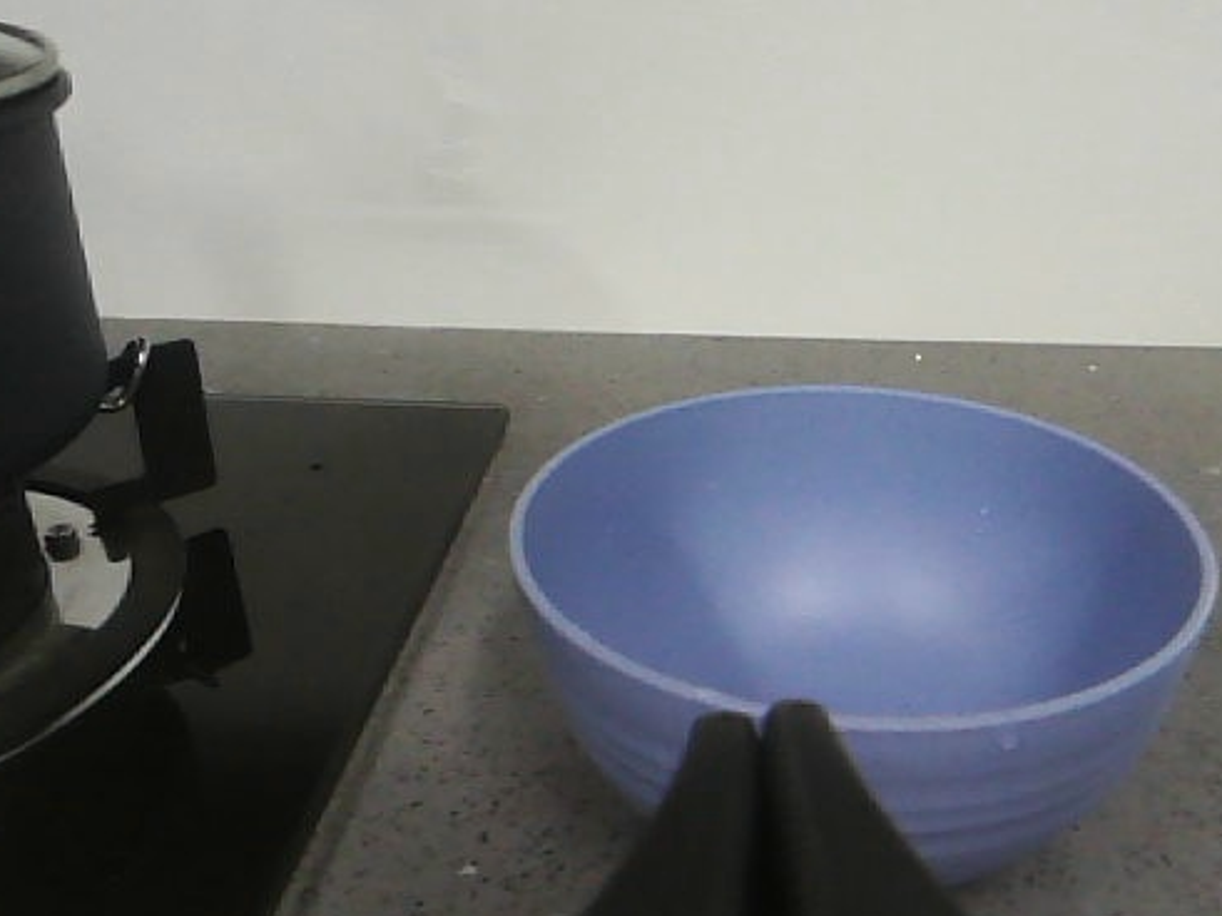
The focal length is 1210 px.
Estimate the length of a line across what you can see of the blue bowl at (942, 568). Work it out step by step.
True size ≈ 13.5 cm
Edge pixels: (511, 534), (1170, 691)
Size in pixels = √((1170 − 511)² + (691 − 534)²) = 677 px
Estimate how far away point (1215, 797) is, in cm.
29.9
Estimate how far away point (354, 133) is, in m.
0.548
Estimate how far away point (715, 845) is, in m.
0.087
